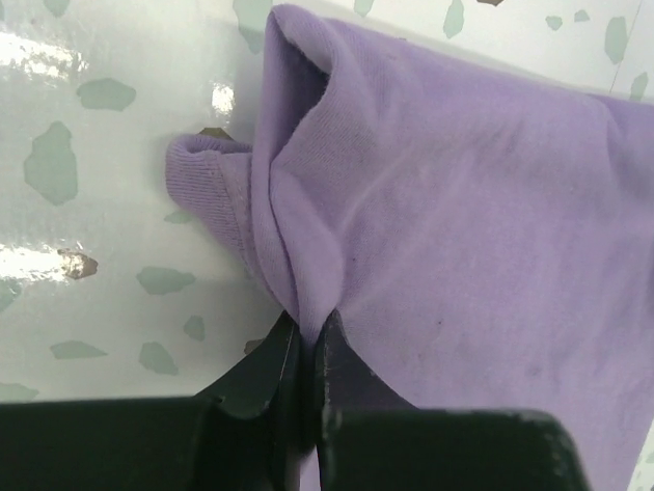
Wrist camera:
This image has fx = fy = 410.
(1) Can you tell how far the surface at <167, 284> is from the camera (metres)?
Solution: The surface at <167, 284> sits about 0.132 m away.
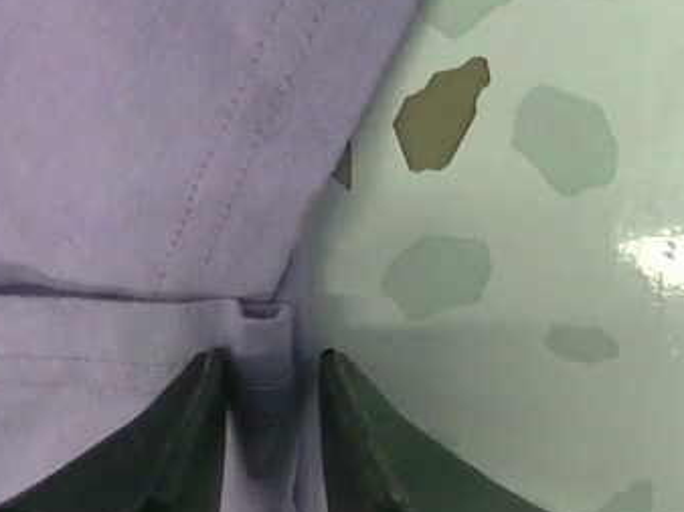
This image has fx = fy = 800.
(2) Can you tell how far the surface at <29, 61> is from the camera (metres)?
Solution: The surface at <29, 61> sits about 0.143 m away.
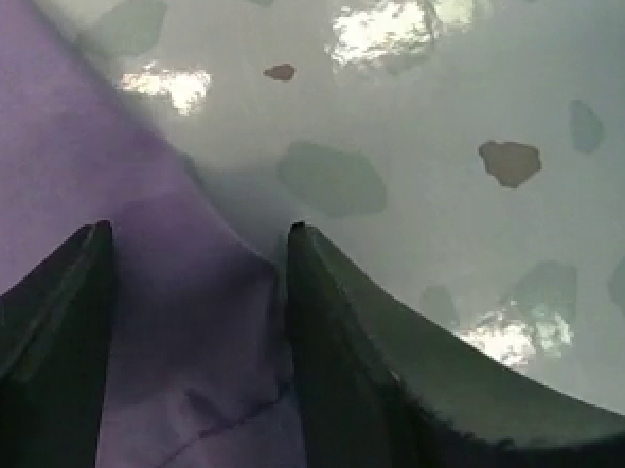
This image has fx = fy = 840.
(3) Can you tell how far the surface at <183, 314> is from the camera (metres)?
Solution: The surface at <183, 314> sits about 0.154 m away.
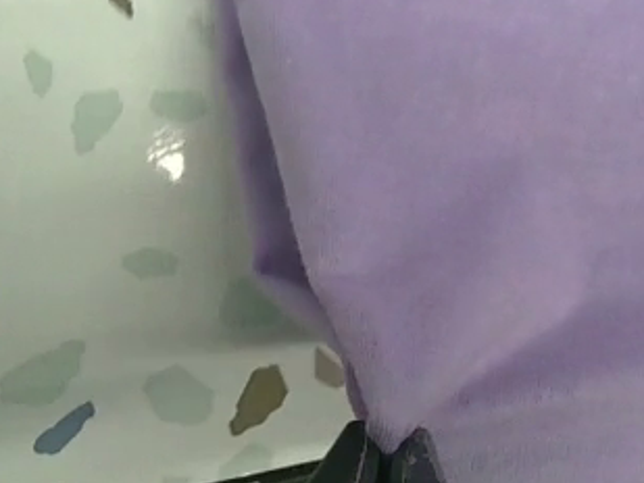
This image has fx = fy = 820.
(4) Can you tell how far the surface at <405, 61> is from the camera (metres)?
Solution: The surface at <405, 61> sits about 0.192 m away.
